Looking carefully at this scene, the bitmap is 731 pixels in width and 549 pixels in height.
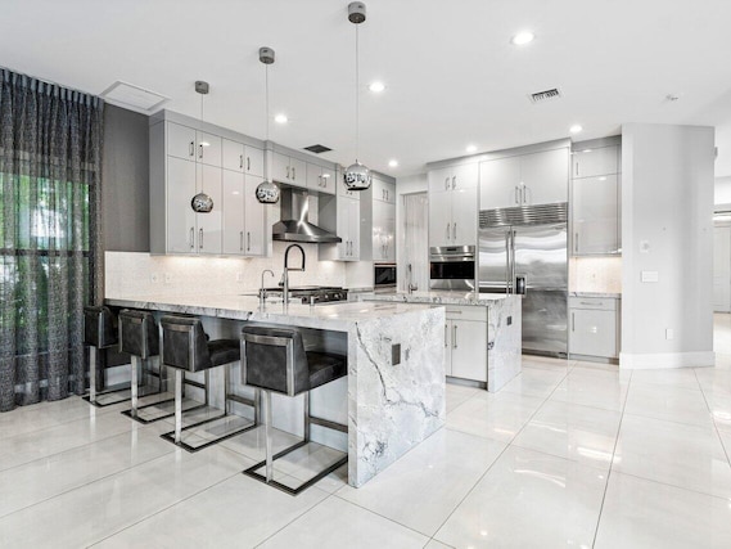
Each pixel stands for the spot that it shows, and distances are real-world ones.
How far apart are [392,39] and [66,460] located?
358 cm

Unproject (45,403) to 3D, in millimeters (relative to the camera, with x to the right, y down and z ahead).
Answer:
(-2837, 1138, 3598)

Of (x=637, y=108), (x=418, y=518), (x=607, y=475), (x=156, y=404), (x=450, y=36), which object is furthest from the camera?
(x=637, y=108)

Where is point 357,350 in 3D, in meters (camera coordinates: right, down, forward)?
(-0.04, 0.41, 2.21)

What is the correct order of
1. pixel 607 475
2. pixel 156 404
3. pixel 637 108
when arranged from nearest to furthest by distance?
pixel 607 475, pixel 156 404, pixel 637 108

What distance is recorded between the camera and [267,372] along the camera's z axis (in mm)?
2225

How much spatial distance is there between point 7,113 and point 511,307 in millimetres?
4998

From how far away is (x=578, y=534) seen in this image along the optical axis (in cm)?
184

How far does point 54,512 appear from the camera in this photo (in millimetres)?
1984

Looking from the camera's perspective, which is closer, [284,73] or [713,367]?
[284,73]

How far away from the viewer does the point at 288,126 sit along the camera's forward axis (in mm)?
4897

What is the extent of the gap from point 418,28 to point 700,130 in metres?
4.17

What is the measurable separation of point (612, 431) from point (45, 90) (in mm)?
5493

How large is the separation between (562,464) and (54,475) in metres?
2.97

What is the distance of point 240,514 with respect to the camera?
1.97 m

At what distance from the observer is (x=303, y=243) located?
6451 mm

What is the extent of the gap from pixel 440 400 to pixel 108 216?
3705 mm

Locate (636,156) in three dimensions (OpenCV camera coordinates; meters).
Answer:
(3.24, -1.42, 4.96)

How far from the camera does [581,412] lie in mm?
3429

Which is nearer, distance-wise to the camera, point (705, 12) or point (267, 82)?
point (705, 12)

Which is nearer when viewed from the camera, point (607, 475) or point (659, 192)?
point (607, 475)

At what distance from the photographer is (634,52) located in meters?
3.26

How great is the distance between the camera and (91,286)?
3.94m
